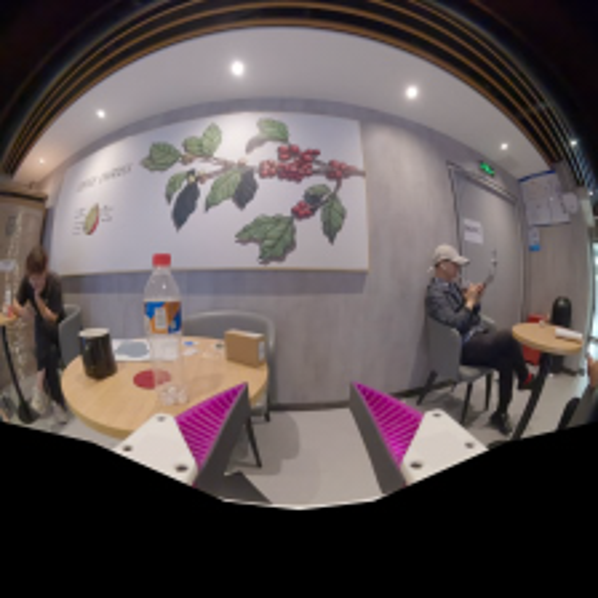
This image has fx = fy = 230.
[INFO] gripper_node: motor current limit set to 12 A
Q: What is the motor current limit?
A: The motor current limit is 12 A.
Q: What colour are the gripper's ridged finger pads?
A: Bright magenta
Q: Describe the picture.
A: A gripper with two fingers faces a café-like room with a round table holding a bottle, a dark cup and a small box, while people sit or stand near a wall with a large plant picture.
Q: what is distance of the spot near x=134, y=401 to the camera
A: 29.5 cm
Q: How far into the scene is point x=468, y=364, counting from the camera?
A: 115.6 cm
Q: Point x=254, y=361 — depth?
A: 52.7 cm
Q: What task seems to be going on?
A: Handling items on a café table
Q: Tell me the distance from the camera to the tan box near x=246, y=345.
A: 53.3 cm
